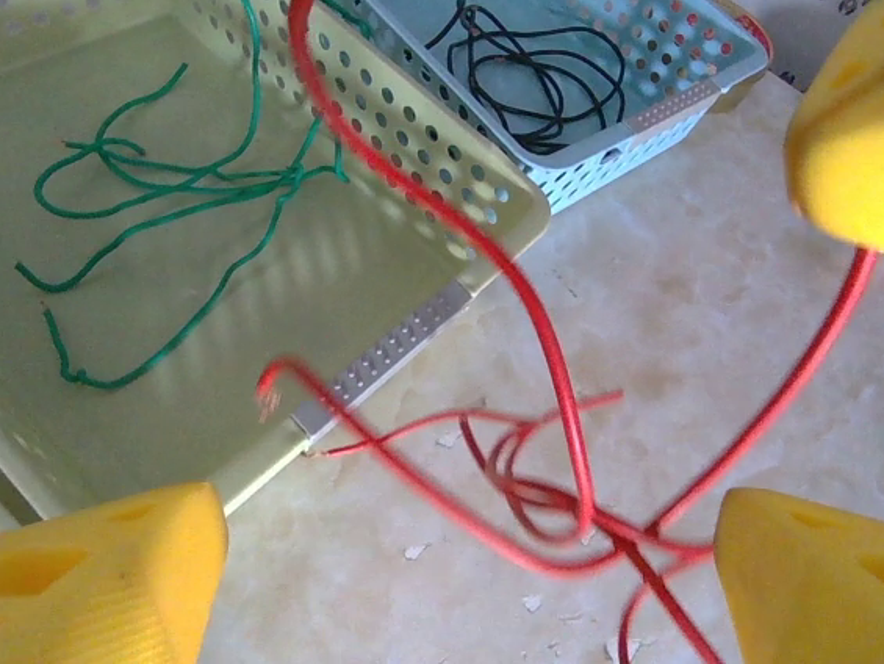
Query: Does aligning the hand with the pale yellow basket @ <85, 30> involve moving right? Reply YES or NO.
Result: NO
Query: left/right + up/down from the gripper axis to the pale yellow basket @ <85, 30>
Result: left: 8.6 in / up: 2.1 in
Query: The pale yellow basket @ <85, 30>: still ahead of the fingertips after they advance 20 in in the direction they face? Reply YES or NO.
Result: NO
